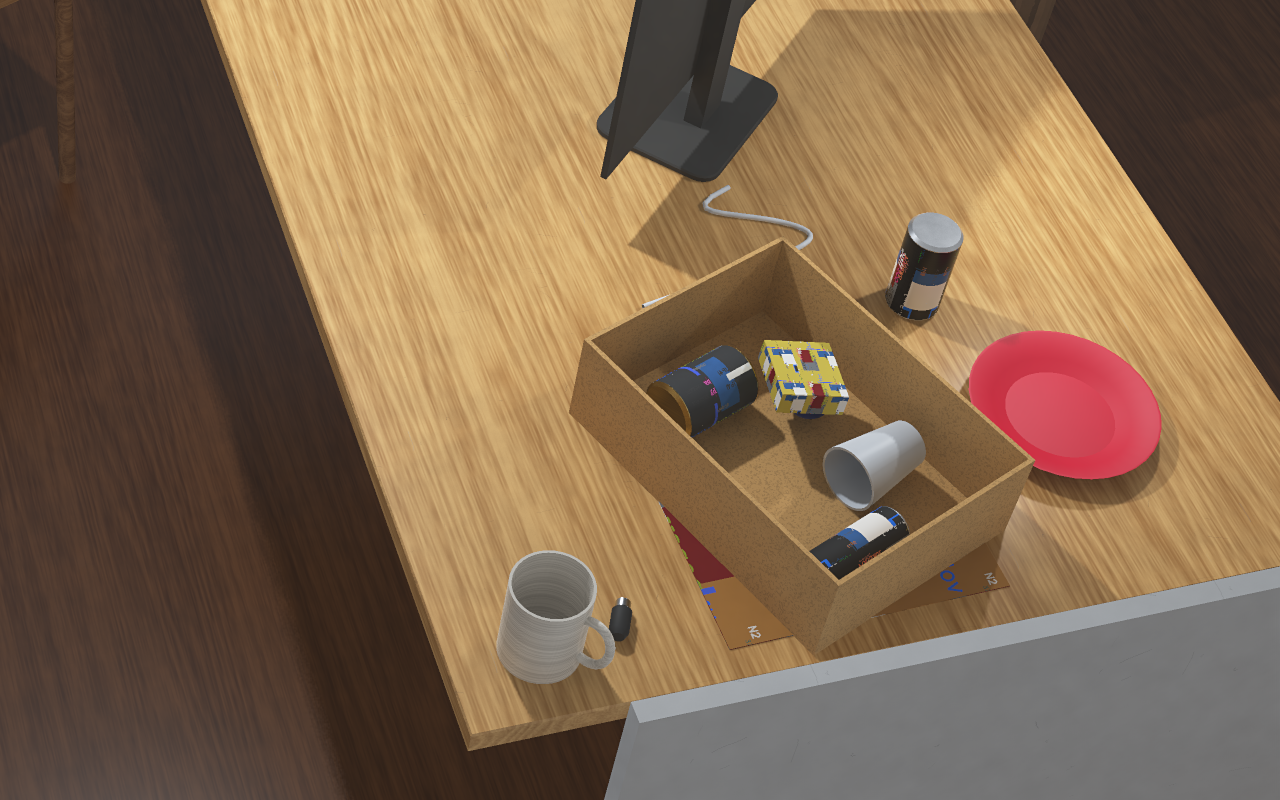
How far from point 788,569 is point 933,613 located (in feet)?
0.636

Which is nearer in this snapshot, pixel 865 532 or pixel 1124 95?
pixel 865 532

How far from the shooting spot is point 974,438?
102.38 inches

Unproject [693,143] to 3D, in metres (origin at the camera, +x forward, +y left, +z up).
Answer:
(2.967, -0.067, 0.319)

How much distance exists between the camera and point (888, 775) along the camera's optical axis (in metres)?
2.031

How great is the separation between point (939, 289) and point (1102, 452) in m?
0.269

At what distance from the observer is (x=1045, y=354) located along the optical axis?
281.3 centimetres

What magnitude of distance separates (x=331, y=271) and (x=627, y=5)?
650 millimetres

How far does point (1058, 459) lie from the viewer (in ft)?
8.889

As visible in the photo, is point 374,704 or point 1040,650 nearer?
point 1040,650

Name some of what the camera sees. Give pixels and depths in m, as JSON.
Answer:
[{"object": "mug", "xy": [547, 639], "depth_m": 2.341}, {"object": "plate", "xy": [1067, 403], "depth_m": 2.776}]

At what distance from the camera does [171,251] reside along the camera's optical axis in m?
3.906

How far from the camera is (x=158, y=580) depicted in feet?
11.361

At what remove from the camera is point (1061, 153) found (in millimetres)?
3085

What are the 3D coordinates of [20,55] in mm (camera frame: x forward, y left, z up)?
(4162, 1082, 602)

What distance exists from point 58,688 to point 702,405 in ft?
3.933

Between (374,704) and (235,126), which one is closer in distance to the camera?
(374,704)

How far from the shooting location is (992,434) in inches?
101.36
